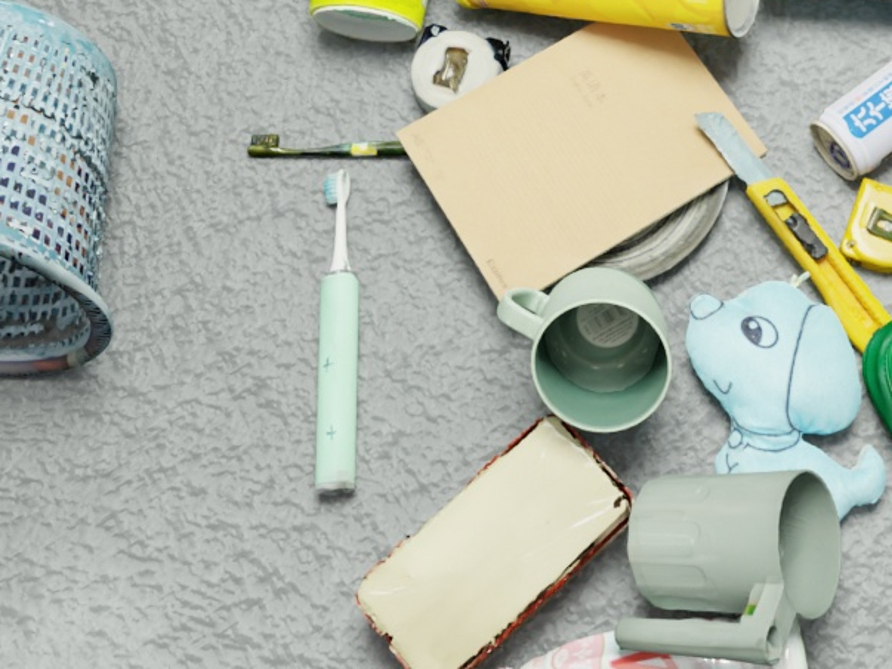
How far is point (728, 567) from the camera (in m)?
0.751
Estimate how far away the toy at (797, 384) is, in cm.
87.2
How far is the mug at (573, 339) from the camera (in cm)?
85.3
